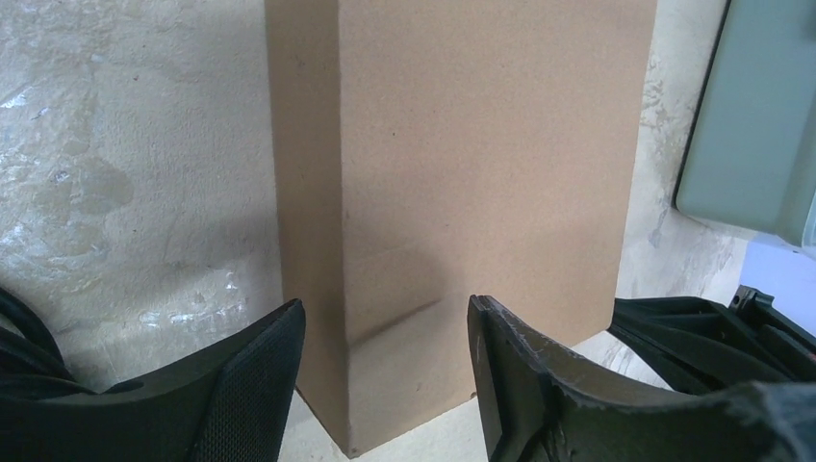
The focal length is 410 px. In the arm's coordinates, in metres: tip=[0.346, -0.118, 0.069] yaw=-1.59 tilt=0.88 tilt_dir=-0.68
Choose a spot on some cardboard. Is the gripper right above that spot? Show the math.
Cardboard: at (457, 105)
Going straight down, the gripper lands at: (392, 302)
Error right in the picture ≈ 0.021 m
Error up in the picture ≈ 0.068 m
Picture right, in the arm's axes = (cos(yaw), sin(yaw)) = (cos(-1.59), sin(-1.59)) = (-0.019, -1.000)
Picture up, in the arm's axes = (-sin(yaw), cos(yaw)) = (1.000, -0.019)
Move = error right × picture right + error up × picture up = 0.021 × (-0.019, -1.000) + 0.068 × (1.000, -0.019) = (0.068, -0.022) m
Target = tip + move = (0.346, -0.118) + (0.068, -0.022) = (0.414, -0.140) m
Distance to move = √(0.068² + (-0.022)²) = 0.071 m
Lined up (within 0.02 m)? 0.071 ≥ 0.02, so no
